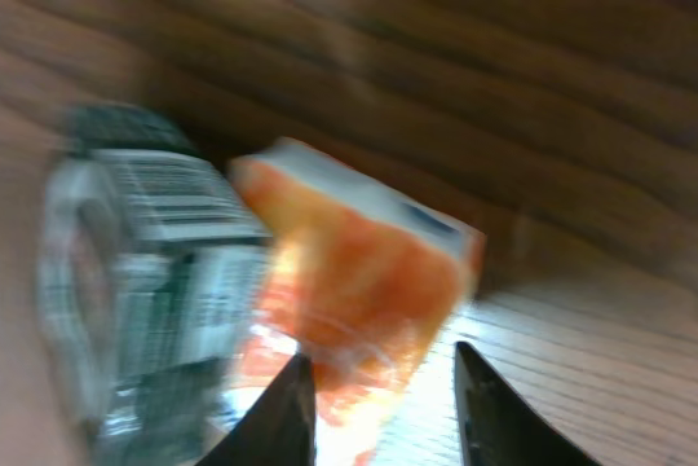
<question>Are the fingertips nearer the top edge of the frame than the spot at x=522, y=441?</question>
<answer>yes</answer>
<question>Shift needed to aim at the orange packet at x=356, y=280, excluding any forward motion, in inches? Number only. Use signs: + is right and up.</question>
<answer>[0, 1]</answer>
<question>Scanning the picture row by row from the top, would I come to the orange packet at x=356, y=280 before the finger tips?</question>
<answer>yes</answer>
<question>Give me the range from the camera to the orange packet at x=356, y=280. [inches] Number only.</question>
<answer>3</answer>
